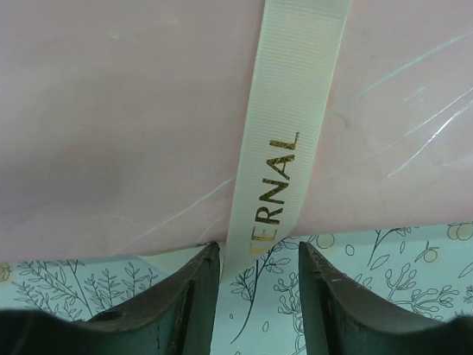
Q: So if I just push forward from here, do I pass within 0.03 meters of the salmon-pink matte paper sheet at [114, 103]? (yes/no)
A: No.
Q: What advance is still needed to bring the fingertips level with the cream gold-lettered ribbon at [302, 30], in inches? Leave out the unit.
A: 1.0
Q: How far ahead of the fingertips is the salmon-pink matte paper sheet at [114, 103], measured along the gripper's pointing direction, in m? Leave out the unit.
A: 0.022
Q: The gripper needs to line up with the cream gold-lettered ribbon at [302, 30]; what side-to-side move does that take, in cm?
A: right: 1.4
